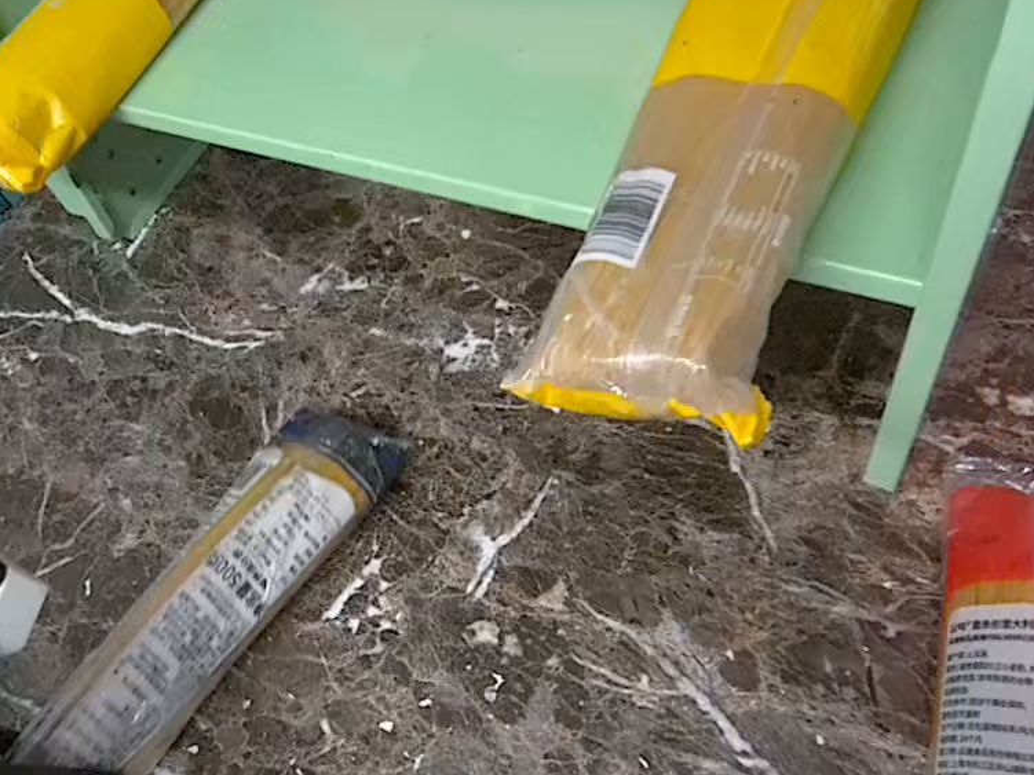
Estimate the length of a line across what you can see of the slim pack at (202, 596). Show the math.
Real size ≈ 5.0 cm
Edge pixels: (170, 569), (253, 639)
Size in pixels = √((253 − 170)² + (639 − 569)²) = 109 px
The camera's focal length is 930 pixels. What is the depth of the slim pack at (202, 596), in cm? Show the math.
Distance from the camera = focal length × real size ÷ size in pixels = 930 × 5.0 ÷ 109 = 42.7 cm
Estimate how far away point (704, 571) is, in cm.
41.2
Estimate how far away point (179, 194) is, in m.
0.645
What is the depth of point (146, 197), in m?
0.638
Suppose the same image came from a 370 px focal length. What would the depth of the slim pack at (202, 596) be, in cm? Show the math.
Distance from the camera = focal length × real size ÷ size in pixels = 370 × 5.0 ÷ 109 = 17.0 cm
